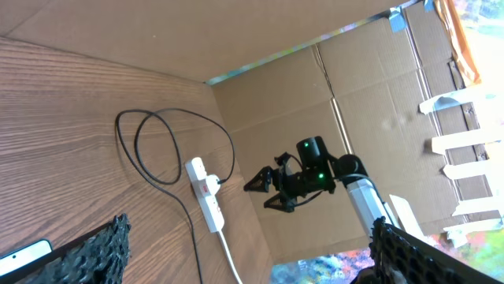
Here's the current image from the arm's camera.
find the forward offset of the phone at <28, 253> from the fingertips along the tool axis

13.4 cm.

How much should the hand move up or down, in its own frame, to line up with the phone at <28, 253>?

Down 17.0 cm.

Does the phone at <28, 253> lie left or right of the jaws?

Left.

